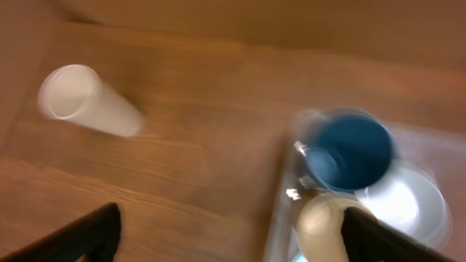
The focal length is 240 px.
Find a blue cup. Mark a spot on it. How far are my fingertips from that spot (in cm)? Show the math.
Where the fingertips would meet: at (231, 215), depth ≈ 9.5 cm
Blue cup: at (350, 148), depth ≈ 28.1 cm
Forward = object depth − fingertip depth = 28.1 − 9.5 = 18.6 cm
Right of the fingertips ≈ 14.0 cm
Down from the fingertips ≈ -1.3 cm
Straight-line distance = √(forward² + right² + down²) = √(18.6² + 14.0² + (-1.3)²) = 23.3 cm
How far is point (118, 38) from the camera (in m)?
0.574
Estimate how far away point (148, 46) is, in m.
0.556
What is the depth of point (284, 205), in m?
0.430
